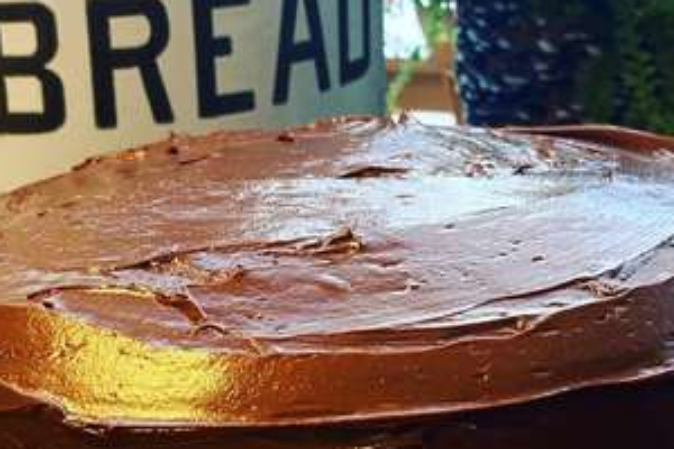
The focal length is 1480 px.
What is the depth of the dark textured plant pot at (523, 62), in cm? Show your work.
Endpoints: (454, 61), (591, 61)
True span: about 8.1 cm
Span in the image = 591 - 454 = 137 px
Distance from the camera = focal length * true span / span in the image = 1480 * 8.1 / 137 = 87.5 cm
